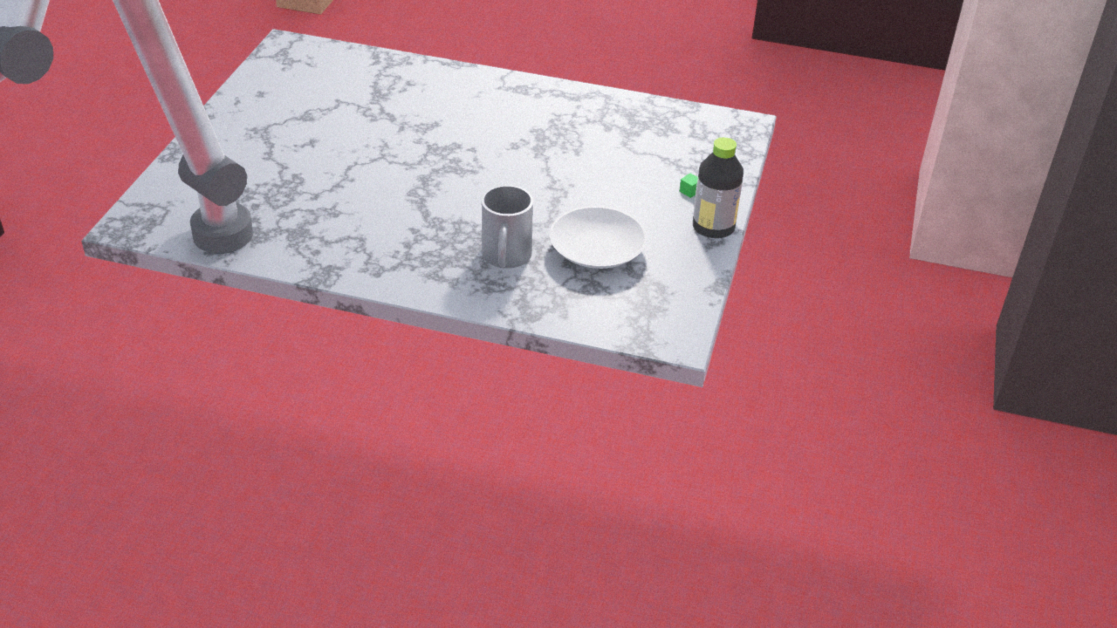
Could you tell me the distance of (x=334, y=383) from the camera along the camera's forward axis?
2.793 meters

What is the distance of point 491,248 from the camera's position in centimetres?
170.5

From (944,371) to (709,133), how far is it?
3.840ft

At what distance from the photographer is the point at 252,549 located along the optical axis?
2454 mm

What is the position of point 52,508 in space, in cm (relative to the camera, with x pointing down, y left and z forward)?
(37.5, 97.1, 251.1)

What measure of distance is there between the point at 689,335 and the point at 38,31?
2.691ft

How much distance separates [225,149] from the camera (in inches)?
74.93

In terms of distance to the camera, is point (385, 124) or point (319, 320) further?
point (319, 320)

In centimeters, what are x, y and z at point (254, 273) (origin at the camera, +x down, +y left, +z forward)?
(-5.3, 39.4, 169.5)

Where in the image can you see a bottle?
(718,191)

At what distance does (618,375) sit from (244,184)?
130.5 cm

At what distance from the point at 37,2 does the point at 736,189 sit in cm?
88.1

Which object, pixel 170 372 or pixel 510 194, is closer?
pixel 510 194

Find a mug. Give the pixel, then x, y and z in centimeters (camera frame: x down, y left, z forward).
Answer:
(507, 226), at (-11.2, 6.5, 166.6)

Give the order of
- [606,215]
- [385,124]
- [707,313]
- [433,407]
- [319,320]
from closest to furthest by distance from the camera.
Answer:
[707,313] < [606,215] < [385,124] < [433,407] < [319,320]

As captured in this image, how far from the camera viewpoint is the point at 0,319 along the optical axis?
291.0 centimetres

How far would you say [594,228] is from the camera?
1781mm

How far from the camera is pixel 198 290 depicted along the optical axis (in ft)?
9.867

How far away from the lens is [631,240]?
5.765ft
